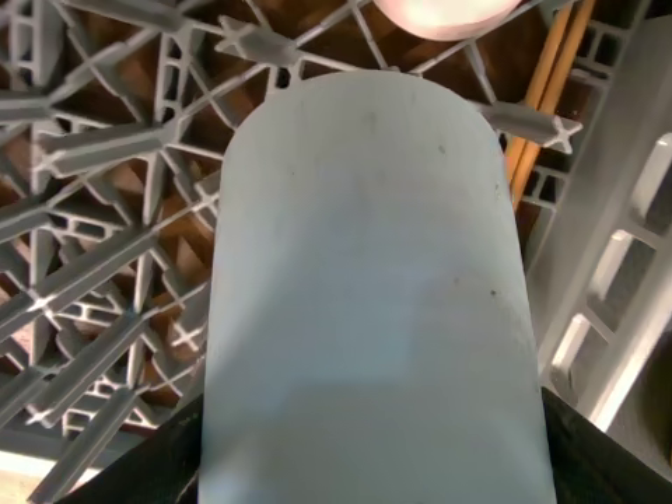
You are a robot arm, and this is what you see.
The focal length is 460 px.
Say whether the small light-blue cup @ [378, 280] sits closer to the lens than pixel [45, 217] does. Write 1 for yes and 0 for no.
1
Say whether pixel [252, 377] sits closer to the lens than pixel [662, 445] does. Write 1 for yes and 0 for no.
1
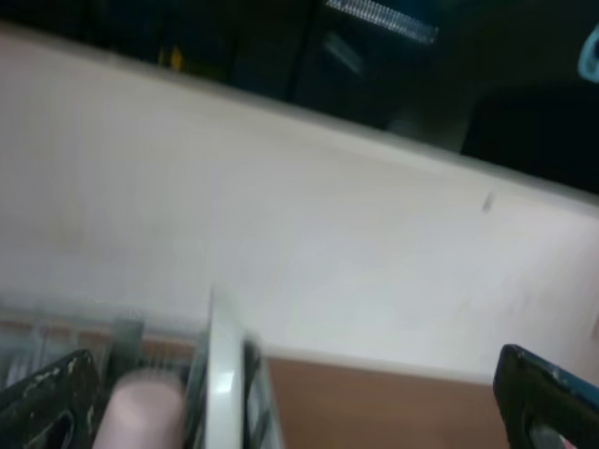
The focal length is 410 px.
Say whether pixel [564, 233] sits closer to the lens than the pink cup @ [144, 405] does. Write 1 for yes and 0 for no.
0
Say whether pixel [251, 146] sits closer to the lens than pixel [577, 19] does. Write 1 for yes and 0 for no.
1
